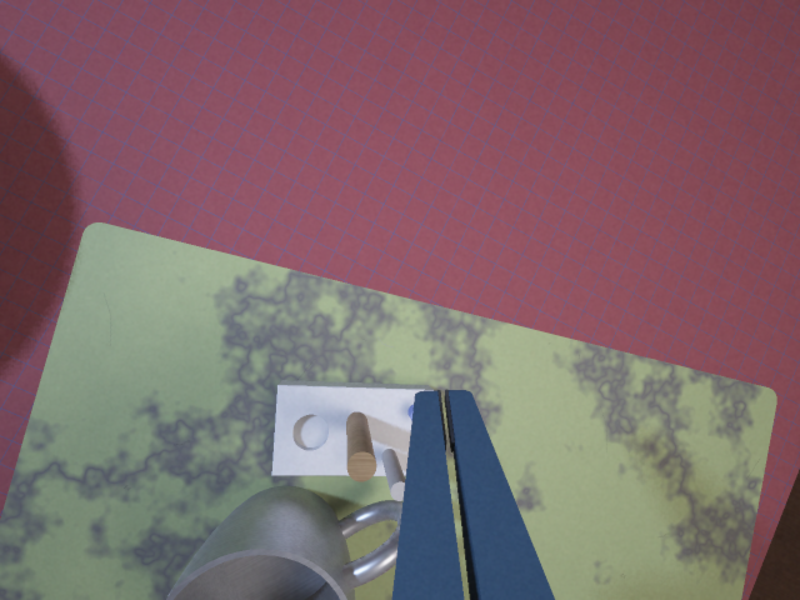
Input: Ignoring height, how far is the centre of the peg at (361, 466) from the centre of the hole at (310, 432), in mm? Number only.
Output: 26
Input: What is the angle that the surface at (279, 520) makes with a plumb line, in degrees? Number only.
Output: 2
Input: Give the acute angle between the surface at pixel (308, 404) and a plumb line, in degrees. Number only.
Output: 90
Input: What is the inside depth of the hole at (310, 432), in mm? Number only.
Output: 5
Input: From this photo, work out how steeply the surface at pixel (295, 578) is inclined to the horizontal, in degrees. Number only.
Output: 0
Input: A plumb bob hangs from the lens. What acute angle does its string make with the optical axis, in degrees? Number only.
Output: 8
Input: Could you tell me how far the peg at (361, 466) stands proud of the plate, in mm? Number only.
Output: 68
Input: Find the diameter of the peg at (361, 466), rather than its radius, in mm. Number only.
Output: 12
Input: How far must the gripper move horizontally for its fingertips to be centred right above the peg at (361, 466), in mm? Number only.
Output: 44
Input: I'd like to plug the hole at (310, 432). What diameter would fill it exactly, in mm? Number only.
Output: 20
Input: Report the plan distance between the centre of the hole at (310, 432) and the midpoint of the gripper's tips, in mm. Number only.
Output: 62
